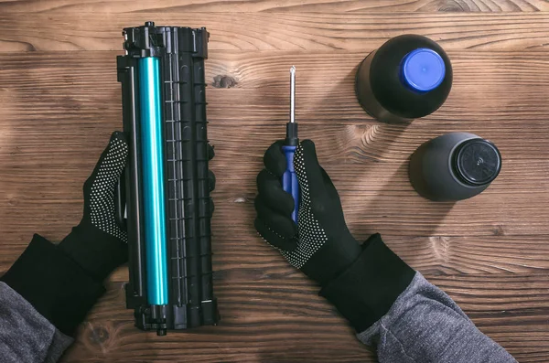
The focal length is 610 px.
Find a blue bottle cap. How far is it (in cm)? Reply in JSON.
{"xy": [423, 69], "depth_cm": 49.7}
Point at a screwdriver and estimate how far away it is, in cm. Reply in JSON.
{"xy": [291, 150], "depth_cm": 56.1}
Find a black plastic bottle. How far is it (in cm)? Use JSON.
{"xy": [403, 80], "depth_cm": 50.0}
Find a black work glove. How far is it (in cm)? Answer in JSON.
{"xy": [101, 216], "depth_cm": 57.1}
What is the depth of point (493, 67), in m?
0.608
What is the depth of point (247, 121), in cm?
59.9
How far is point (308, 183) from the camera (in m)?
0.561
